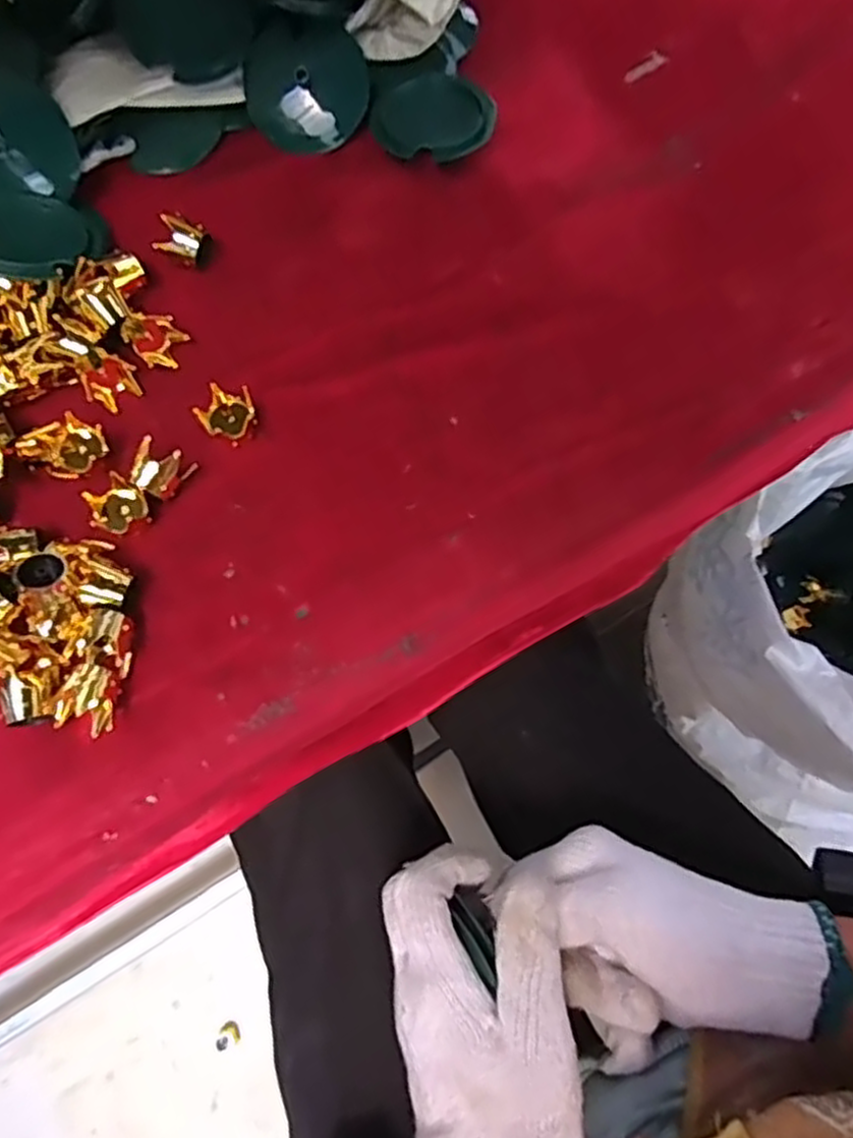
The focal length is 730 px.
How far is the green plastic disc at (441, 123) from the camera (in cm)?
45.0
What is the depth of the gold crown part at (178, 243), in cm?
41.7
